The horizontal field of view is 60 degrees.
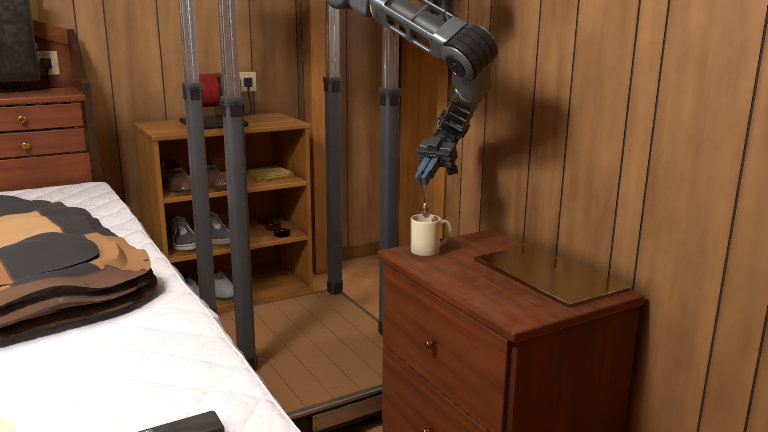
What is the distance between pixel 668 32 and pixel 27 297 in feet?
4.501

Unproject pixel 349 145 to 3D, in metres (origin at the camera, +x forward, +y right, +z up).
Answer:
(3.285, -0.169, 0.345)

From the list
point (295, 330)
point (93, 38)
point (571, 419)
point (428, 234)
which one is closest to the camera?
point (571, 419)

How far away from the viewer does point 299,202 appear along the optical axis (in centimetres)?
290.5

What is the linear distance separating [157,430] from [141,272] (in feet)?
1.722

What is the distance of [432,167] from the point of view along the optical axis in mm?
1726

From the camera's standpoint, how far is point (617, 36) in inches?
60.30

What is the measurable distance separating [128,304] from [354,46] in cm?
209.7

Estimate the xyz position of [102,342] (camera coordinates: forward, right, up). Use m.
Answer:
(1.222, -0.512, -0.230)

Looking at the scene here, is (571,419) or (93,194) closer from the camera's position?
(571,419)

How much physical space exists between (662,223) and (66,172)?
1.940m

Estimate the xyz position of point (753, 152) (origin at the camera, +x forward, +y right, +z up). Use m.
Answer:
(1.295, 0.712, 0.122)

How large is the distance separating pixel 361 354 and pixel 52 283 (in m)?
1.150

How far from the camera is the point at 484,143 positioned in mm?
2007

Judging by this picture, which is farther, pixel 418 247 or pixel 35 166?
pixel 35 166

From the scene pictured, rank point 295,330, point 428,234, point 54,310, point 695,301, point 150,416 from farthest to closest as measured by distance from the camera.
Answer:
point 295,330 > point 428,234 > point 695,301 > point 54,310 > point 150,416

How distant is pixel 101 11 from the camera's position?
2586 millimetres

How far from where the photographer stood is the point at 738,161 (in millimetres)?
1324

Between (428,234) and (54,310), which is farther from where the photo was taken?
(428,234)

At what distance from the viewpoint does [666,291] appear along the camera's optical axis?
1514 mm

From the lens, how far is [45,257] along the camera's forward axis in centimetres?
132.3

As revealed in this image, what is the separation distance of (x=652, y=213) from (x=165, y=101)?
2.037 meters

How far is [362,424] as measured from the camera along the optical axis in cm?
207.3
